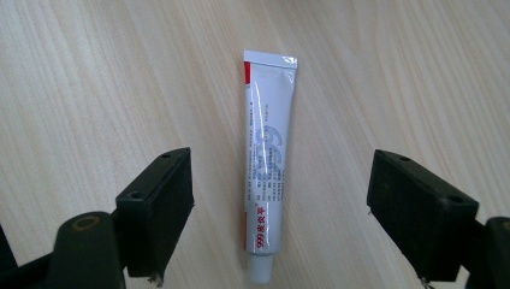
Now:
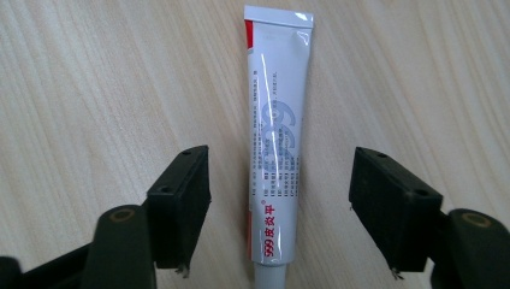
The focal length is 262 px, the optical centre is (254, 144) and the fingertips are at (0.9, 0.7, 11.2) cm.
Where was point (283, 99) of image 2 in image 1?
[273, 125]
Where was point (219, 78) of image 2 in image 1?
[222, 106]
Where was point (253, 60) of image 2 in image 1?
[250, 94]
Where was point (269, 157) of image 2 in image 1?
[261, 170]
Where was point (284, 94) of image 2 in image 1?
[274, 121]
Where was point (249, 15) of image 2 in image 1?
[248, 57]
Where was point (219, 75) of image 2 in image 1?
[222, 103]
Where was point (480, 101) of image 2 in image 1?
[424, 128]
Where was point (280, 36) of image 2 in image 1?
[271, 75]
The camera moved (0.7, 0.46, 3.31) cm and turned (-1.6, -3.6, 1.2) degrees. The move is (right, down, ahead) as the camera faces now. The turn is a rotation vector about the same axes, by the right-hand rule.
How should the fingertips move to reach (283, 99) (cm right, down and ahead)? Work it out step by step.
In image 1: (273, 125)
Lens distortion: small
With the camera's turn undone = (273, 125) rotated by (1.6, 3.6, -1.2) degrees = (289, 117)
Parallax in y = 117 - 99 = 18 px
Pixels from centre = 117 - 144 = -27 px
Depth = (focal length · move down - pixels from centre · move ahead) / parallax = (262 · 0.46 - (-27) · 3.31) / 18 = (120.52 - (-89.37)) / 18 = 209.89 / 18 = 11.7 cm
Right of the camera = (x - centre x) · depth / focal length = (283 - 254) · 11.7 / 262 = 1.3 cm
Down from the camera = (y - centre y) · depth / focal length = (99 - 144) · 11.7 / 262 = -2.0 cm
From the fingertips = (right, down, depth) - fingertips = (1.3, -2.0, 11.7) - (0.9, 0.7, 11.2) = (0.4, -2.7, 0.5) cm
If I closed now, would that point be between the fingertips? no
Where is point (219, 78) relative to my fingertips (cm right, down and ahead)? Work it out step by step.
In image 1: (222, 106)
Lens distortion: small
With the camera's turn undone = (222, 106) rotated by (1.6, 3.6, -1.2) degrees = (238, 99)
Parallax in y = 99 - 78 = 21 px
Pixels from centre = 99 - 144 = -45 px
Depth = (focal length · move down - pixels from centre · move ahead) / parallax = (262 · 0.46 - (-45) · 3.31) / 21 = (120.52 - (-148.95)) / 21 = 269.47 / 21 = 12.8 cm
Right of the camera = (x - centre x) · depth / focal length = (219 - 254) · 12.8 / 262 = -1.7 cm
Down from the camera = (y - centre y) · depth / focal length = (78 - 144) · 12.8 / 262 = -3.2 cm
From the fingertips = (right, down, depth) - fingertips = (-1.7, -3.2, 12.8) - (0.9, 0.7, 11.2) = (-2.6, -3.9, 1.6) cm
If I closed now, would that point be between the fingertips? no
